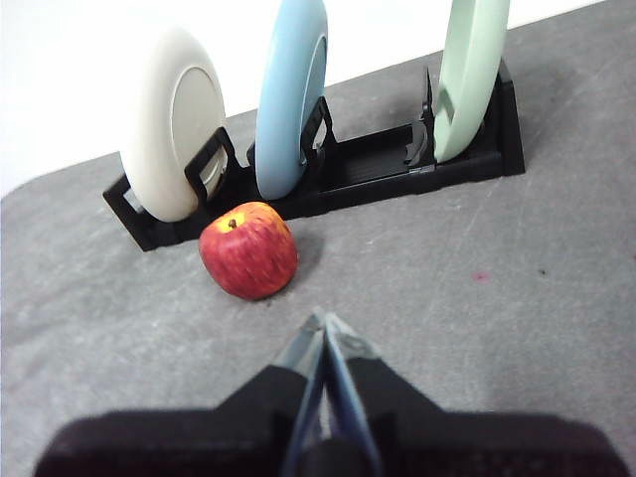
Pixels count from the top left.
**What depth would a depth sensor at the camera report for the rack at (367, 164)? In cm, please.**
47

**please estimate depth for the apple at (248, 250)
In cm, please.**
32

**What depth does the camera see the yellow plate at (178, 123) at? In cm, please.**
42

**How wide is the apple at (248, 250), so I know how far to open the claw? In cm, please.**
7

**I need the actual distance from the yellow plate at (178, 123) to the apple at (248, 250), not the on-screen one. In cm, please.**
17

